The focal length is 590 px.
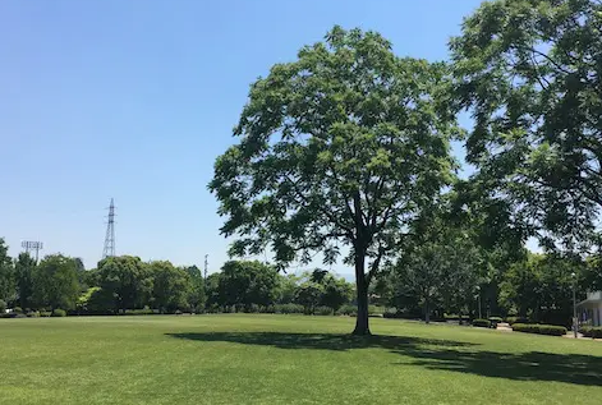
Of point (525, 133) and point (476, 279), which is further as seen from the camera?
point (476, 279)

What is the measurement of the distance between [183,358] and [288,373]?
453 centimetres

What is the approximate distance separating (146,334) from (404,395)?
20694 millimetres

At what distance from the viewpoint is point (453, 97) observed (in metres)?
23.3

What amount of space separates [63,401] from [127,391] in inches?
55.8

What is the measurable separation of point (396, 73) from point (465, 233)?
9.51 meters

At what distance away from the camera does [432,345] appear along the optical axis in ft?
90.3

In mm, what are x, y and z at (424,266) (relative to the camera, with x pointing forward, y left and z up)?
(74033, -15628, -8055)

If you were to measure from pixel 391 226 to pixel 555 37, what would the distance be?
13.9m

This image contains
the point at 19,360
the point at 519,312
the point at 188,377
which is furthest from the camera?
the point at 519,312

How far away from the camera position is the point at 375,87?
32158 mm

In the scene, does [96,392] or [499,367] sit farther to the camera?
[499,367]

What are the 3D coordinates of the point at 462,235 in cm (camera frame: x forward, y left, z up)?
(3274, -896, -185)

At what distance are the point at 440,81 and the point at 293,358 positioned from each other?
59.5ft

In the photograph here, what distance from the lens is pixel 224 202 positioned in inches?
1270

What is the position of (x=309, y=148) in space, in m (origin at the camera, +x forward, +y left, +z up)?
(29.13, -0.45, 2.63)

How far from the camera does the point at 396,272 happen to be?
114 ft

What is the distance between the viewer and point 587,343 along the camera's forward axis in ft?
118

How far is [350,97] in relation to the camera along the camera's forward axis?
102 feet

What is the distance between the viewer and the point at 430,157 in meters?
29.0

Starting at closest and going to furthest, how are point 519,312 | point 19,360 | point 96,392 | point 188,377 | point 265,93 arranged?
point 96,392 < point 188,377 < point 19,360 < point 265,93 < point 519,312

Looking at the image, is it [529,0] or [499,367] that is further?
[529,0]

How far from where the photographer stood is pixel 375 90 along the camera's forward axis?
104ft
